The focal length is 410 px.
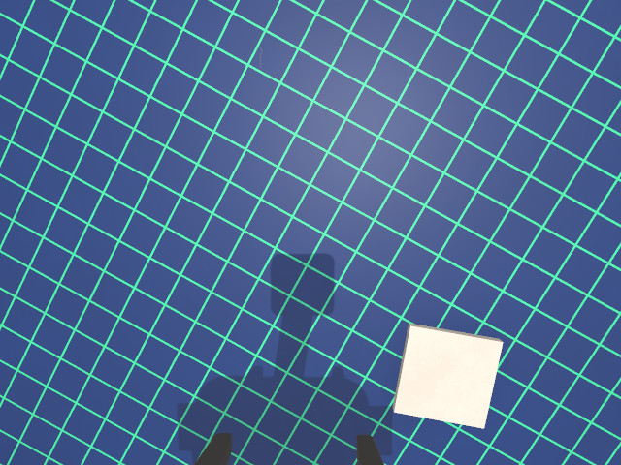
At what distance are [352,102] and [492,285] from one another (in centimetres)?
12.4

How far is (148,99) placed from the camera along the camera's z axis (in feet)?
0.724

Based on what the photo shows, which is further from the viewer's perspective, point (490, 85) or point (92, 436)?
point (92, 436)

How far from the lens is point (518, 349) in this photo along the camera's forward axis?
222 millimetres

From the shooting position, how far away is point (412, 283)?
0.222 m

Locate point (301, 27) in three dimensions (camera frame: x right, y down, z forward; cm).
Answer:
(-0.5, -10.7, 21.3)

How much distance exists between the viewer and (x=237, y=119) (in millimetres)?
219

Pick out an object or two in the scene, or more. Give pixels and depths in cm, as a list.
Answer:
- tile (446,375): 22.0 cm

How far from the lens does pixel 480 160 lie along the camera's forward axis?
0.702 feet

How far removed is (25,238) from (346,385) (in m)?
0.201

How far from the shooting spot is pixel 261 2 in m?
0.213

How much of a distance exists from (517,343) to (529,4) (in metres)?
0.177

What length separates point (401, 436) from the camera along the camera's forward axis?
230mm

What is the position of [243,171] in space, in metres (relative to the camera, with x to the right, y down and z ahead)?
(-0.037, -0.033, 0.221)

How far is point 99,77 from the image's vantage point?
8.71 inches

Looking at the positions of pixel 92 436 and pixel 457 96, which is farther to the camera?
pixel 92 436

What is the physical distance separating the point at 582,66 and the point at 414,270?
134 millimetres
